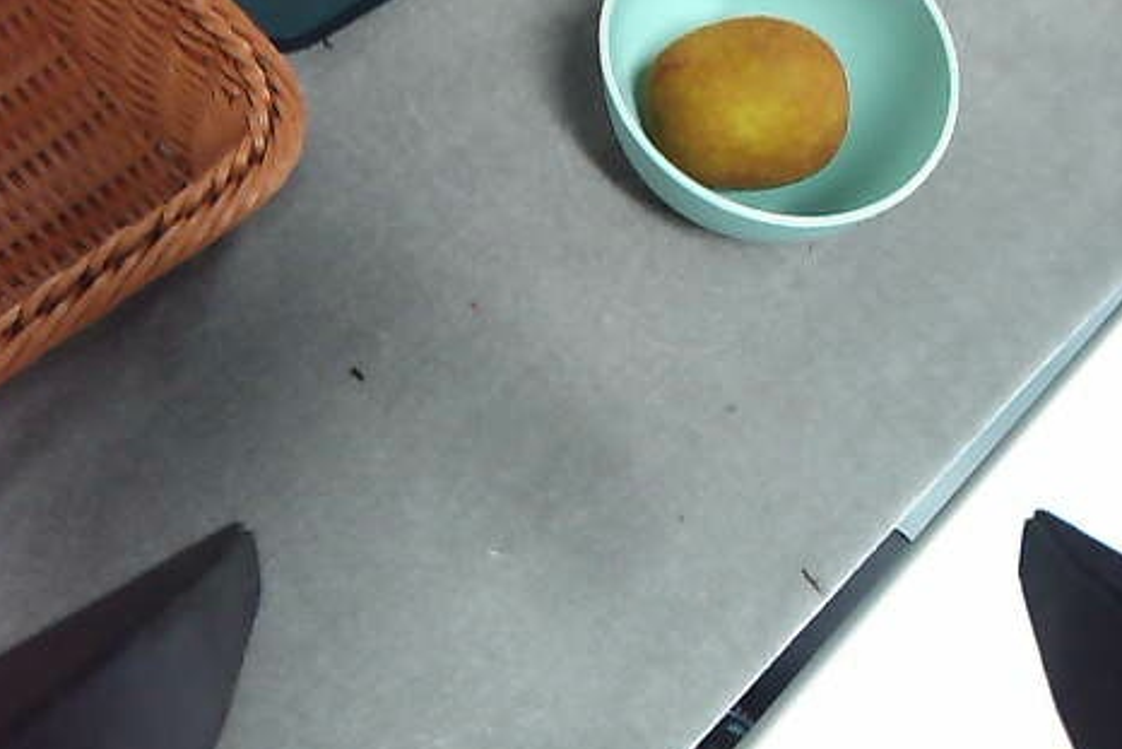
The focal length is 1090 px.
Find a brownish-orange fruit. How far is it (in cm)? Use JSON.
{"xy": [747, 92], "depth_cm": 35.4}
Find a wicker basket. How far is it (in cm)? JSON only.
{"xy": [78, 114], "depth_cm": 35.1}
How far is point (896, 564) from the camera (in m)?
0.357
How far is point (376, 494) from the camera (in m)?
0.333
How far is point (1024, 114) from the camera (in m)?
0.428
